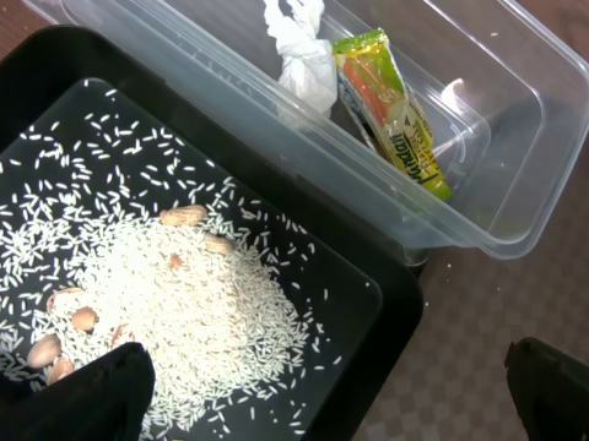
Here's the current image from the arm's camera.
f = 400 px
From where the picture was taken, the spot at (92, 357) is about 9 inches away.
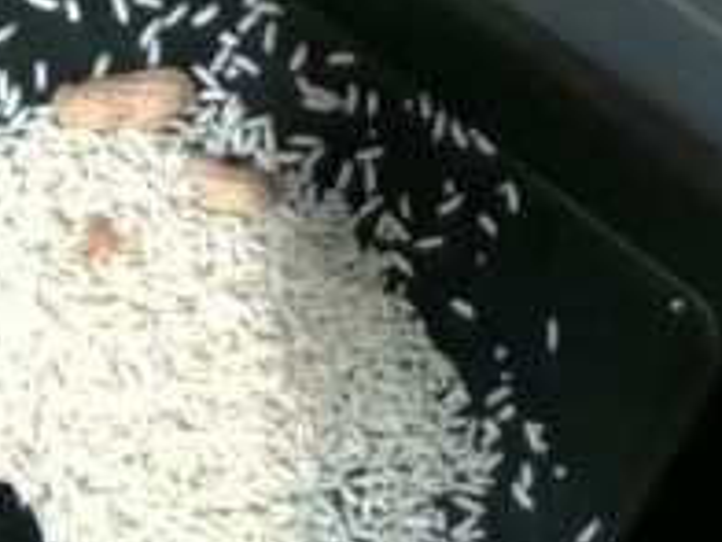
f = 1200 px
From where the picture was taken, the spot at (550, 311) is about 11 inches away.
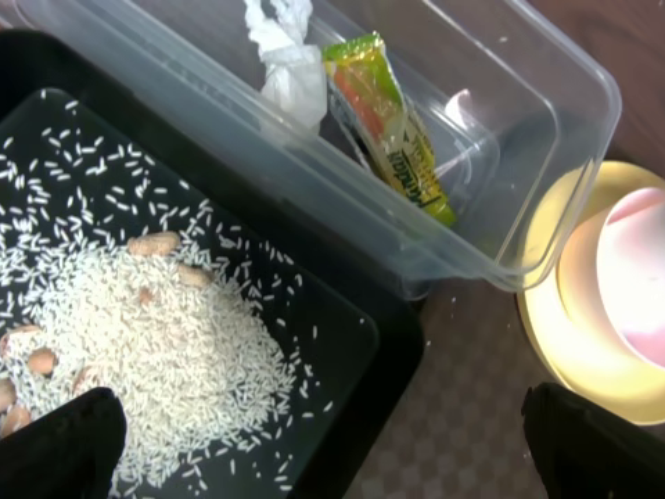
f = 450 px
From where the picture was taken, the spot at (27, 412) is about 9 inches away.
